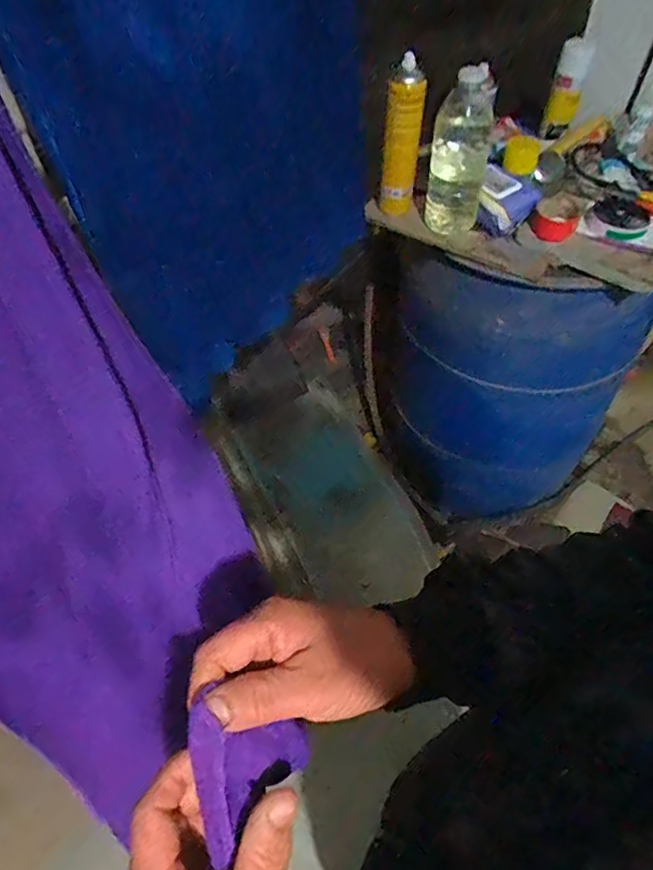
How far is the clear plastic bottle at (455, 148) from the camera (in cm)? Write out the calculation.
Endpoints: (472, 64), (447, 235)
Actual span ≈ 30.2 cm
Apparent span = sqrt((472 - 447)^2 + (235 - 64)^2) = 173 px
Focal length ≈ 550 px
Depth = focal length * actual span / apparent span = 550 * 30.2 / 173 = 96.0 cm
